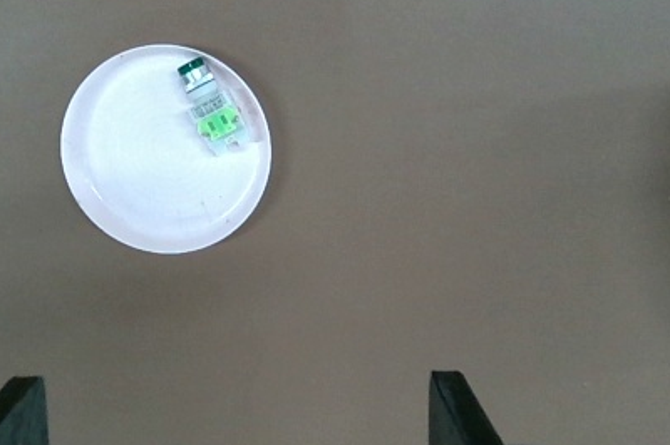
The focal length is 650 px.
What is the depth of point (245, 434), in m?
0.622
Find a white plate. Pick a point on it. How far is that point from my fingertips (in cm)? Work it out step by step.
Where the fingertips would meet: pixel (242, 387), depth ≈ 16.4 cm
White plate: pixel (146, 178), depth ≈ 58.5 cm
Ahead = object depth - fingertip depth = 58.5 - 16.4 = 42.1 cm
Right of the fingertips ≈ -11.3 cm
Down from the fingertips ≈ -3.0 cm
Total distance = √(ahead² + right² + down²) = √(42.1² + (-11.3)² + (-3.0)²) = 43.7 cm
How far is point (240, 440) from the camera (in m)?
0.623
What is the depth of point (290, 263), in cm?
59.3
